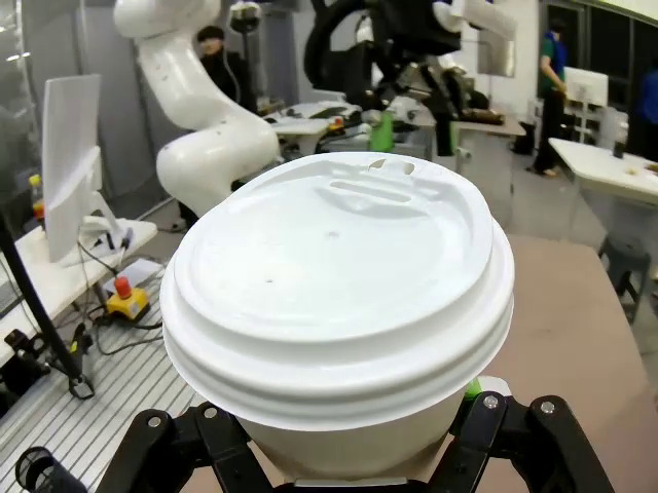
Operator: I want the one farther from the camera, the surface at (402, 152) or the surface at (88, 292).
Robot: The surface at (402, 152)
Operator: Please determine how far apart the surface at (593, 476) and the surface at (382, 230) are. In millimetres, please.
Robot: Roughly 81 millimeters
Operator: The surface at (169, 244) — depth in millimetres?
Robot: Roughly 2575 millimeters
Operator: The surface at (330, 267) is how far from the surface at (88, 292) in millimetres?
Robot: Roughly 976 millimeters
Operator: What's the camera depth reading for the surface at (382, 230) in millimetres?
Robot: Roughly 87 millimeters
